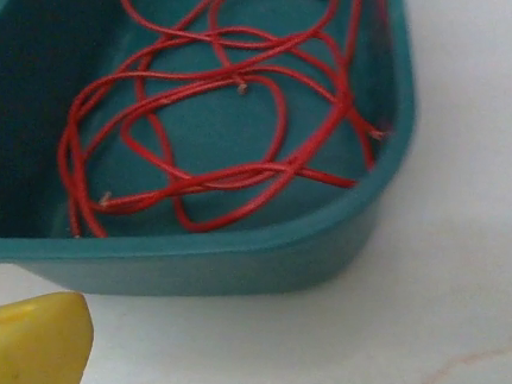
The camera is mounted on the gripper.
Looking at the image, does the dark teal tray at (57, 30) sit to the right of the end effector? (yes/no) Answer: no
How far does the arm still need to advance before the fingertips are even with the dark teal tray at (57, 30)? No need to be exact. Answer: 15 centimetres
